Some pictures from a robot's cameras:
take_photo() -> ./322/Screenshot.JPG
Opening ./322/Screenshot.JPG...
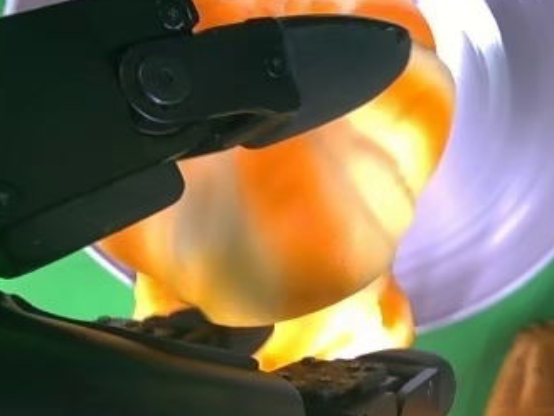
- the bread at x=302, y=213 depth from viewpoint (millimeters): 125
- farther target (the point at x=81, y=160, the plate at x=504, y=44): plate at x=504, y=44
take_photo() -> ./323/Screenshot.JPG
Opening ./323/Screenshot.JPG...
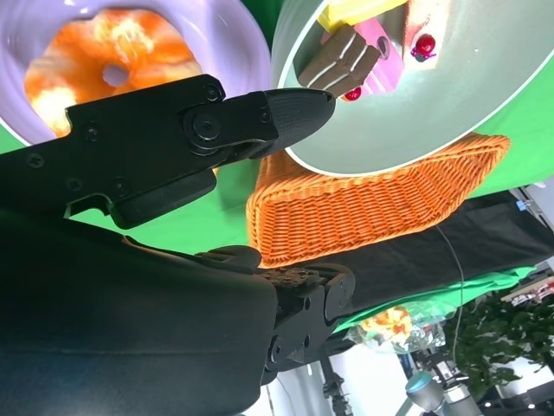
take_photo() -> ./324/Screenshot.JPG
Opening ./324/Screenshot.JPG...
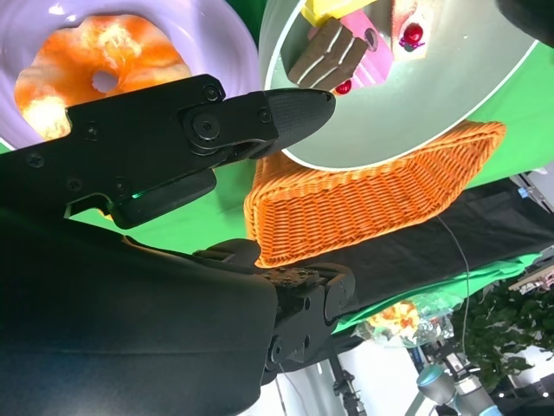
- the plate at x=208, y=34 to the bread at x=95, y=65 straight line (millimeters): 78
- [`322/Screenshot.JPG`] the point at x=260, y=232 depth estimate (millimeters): 125
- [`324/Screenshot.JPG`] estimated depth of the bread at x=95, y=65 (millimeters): 213
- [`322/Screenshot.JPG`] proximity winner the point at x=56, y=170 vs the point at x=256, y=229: point at x=56, y=170
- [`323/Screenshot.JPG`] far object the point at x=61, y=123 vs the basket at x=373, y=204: basket at x=373, y=204
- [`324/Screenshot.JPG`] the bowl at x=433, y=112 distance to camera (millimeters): 290
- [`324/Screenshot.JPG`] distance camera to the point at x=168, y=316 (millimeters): 61
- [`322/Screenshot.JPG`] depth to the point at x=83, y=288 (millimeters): 297
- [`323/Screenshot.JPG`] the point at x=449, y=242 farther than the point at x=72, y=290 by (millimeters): 975
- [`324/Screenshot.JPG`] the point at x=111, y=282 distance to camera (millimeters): 57
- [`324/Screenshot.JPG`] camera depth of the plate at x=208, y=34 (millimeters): 238
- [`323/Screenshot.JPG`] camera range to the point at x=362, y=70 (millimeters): 230
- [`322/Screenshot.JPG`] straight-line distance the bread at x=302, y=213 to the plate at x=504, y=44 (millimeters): 112
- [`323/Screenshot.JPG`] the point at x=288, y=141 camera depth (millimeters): 99
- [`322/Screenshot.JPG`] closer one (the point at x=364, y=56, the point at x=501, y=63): point at x=364, y=56
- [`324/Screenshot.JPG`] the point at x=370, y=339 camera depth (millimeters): 1007
